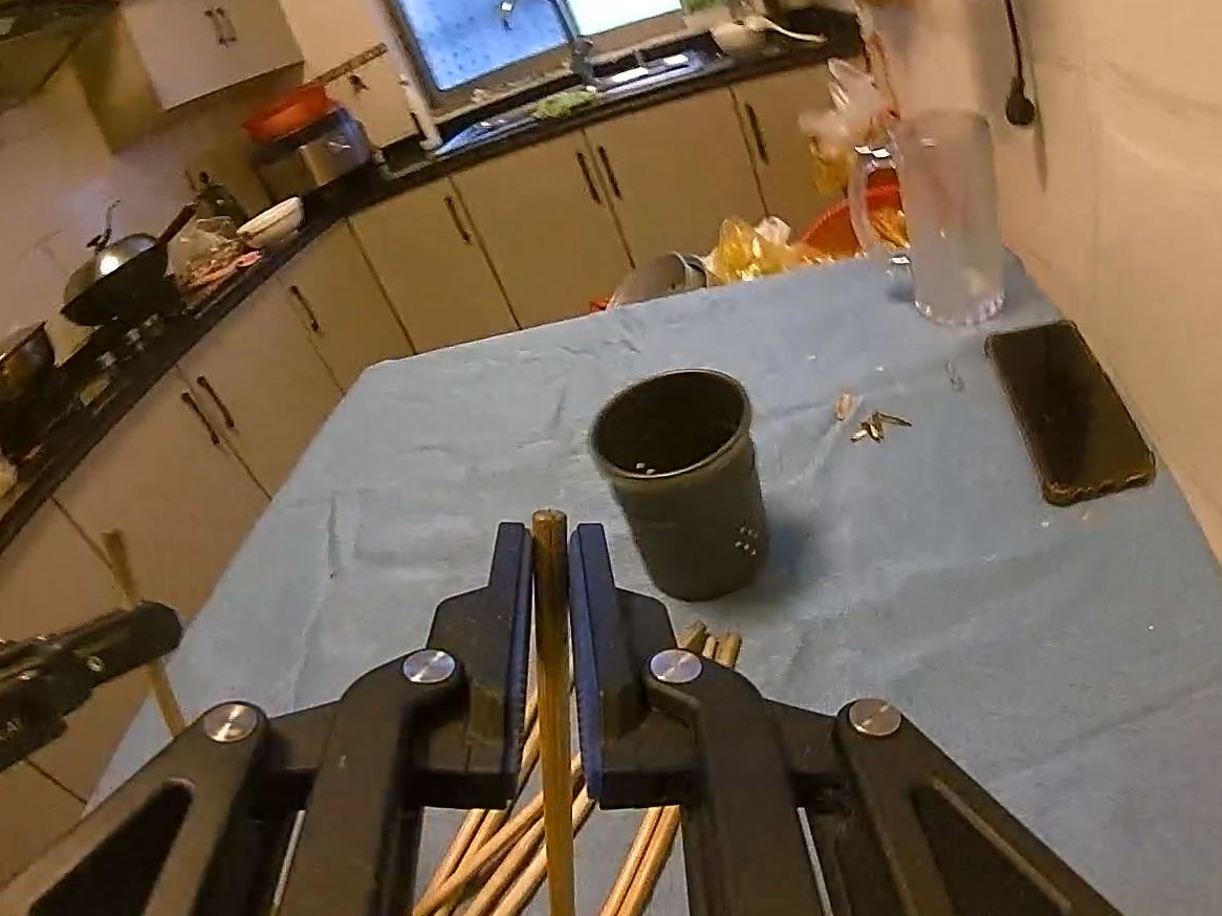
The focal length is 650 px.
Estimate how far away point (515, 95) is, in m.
1.934
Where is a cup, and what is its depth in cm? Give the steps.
Pixel: (674, 438)
Edge pixels: (663, 374), (693, 601)
Apparent size = √((693 − 663)² + (601 − 374)²) = 229 px
Actual size ≈ 12.3 cm
Distance = focal length × actual size / apparent size = 650 × 12.3 / 229 = 34.9 cm
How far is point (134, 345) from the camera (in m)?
1.179
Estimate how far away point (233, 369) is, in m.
1.274
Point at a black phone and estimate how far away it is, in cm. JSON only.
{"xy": [1087, 448], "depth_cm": 27.4}
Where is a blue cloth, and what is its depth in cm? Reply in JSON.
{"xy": [959, 594], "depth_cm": 25.8}
